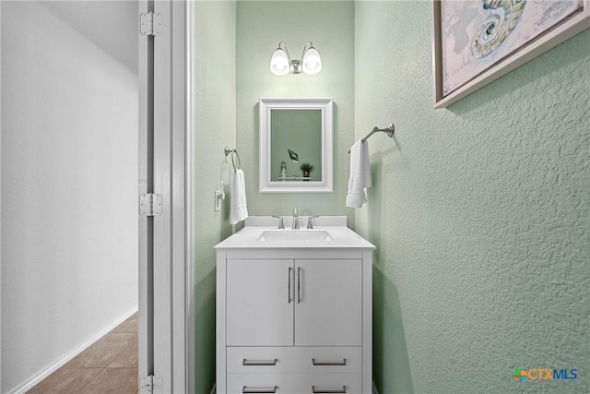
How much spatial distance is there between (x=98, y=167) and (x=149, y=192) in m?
1.26

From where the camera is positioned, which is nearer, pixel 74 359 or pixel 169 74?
pixel 169 74

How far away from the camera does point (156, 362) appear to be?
112 cm

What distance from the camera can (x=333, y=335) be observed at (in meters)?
1.26

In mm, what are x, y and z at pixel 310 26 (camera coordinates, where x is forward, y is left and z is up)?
(2055, -117, 1312)

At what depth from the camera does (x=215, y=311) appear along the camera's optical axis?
1572 mm

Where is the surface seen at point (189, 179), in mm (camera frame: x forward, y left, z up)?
(1159, 458, 76)

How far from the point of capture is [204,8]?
1.33 metres

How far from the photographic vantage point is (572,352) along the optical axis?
17.2 inches

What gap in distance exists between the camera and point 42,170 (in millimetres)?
1551

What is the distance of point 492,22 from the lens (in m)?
0.58

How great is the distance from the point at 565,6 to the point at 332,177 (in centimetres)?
163

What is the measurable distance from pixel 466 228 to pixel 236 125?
1.72m

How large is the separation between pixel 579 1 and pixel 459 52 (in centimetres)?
31

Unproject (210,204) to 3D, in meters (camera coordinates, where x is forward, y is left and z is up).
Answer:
(1.46, 0.46, -0.04)

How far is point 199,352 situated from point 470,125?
1.41 m

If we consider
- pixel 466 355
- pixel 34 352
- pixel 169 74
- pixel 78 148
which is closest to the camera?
pixel 466 355

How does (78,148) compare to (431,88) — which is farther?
(78,148)

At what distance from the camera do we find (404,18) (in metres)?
1.09

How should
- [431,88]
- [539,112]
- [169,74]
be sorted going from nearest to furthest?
[539,112] → [431,88] → [169,74]

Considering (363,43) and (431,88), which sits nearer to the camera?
(431,88)

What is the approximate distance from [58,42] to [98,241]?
1.35 meters

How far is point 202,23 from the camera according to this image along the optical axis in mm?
1304
